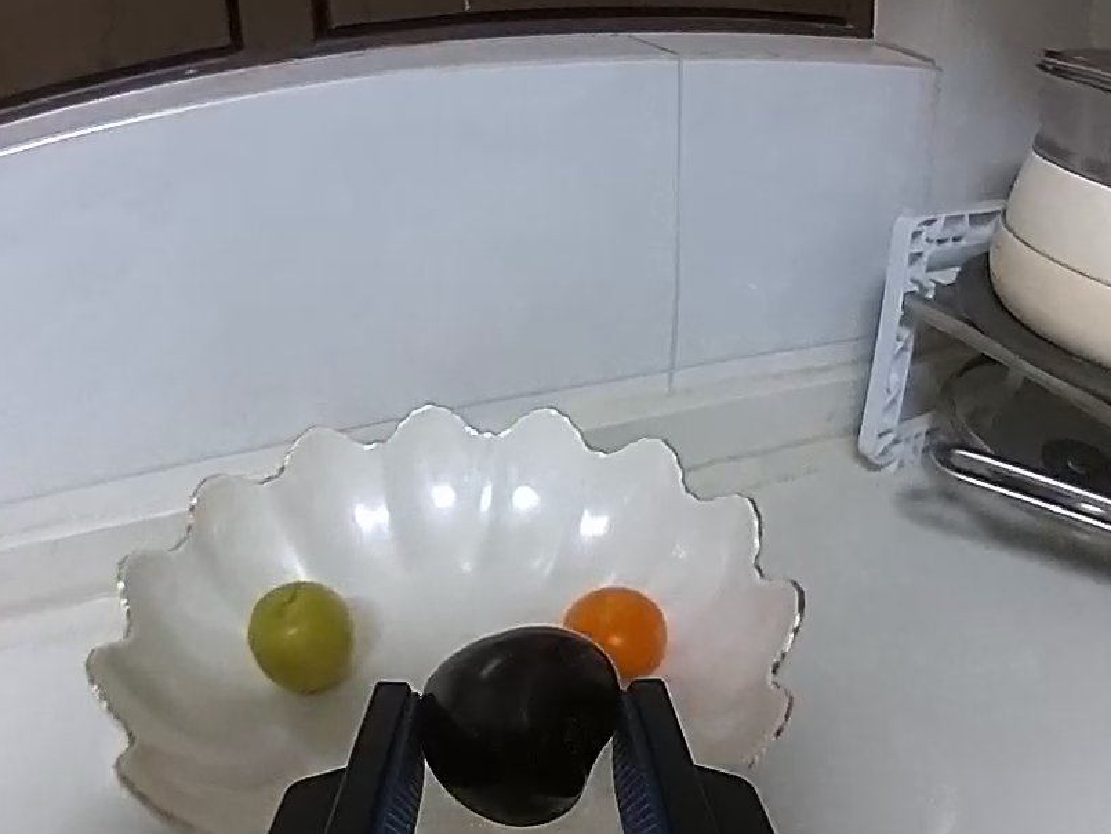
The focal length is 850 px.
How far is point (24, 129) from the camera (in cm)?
34.5
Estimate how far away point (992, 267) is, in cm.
40.1
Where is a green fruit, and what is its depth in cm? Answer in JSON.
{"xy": [300, 619], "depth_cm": 35.0}
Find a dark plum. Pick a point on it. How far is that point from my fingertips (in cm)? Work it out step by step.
Where the fingertips would meet: pixel (524, 709), depth ~ 12.9 cm
Dark plum: pixel (520, 743), depth ~ 10.9 cm
Forward = object depth - fingertip depth = 10.9 - 12.9 = -2.0 cm
Right of the fingertips ~ -0.1 cm
Down from the fingertips ~ -0.1 cm
Straight-line distance = sqrt(forward**2 + right**2 + down**2) = sqrt((-2.0)**2 + (-0.1)**2 + (-0.1)**2) = 2.0 cm
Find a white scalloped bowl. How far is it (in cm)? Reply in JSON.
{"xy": [507, 481], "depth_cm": 44.0}
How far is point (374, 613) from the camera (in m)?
0.410
